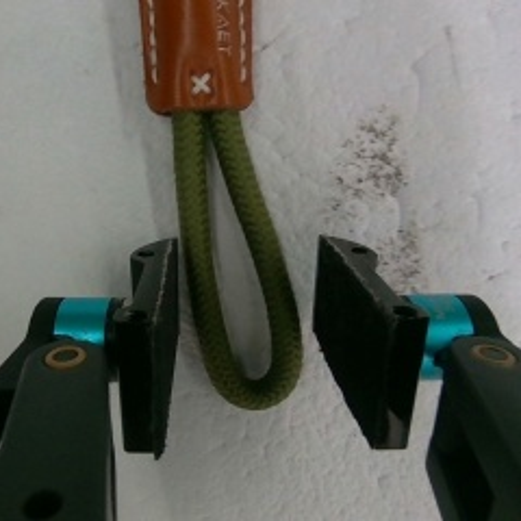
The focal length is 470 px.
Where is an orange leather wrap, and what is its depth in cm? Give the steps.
Position in the image: (194, 29)
Opposite edges: (143, 57), (249, 55)
Size in the image = √((249 - 143)² + (57 - 55)²) = 106 px
True size ≈ 2.2 cm
Depth = focal length · true size / size in the image = 470 · 2.2 / 106 = 9.8 cm
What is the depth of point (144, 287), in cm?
7.7
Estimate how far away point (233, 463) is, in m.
0.12
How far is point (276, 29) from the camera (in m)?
0.11
